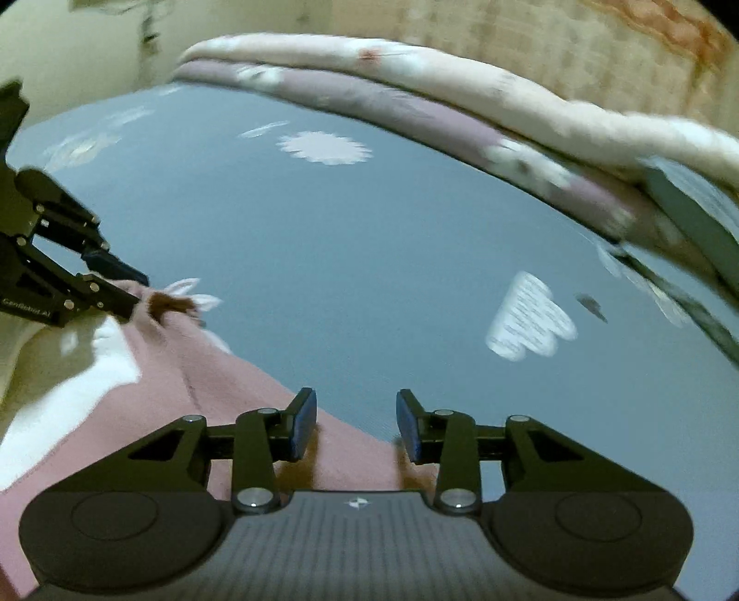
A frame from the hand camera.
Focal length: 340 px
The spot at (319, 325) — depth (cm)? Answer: 22.8
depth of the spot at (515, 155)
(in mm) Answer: 515
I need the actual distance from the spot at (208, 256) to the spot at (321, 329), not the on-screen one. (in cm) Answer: 11.9
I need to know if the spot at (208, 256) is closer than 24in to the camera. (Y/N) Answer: Y.
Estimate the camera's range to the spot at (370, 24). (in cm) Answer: 170.7
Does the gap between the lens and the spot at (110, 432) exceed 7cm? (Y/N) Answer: Y.
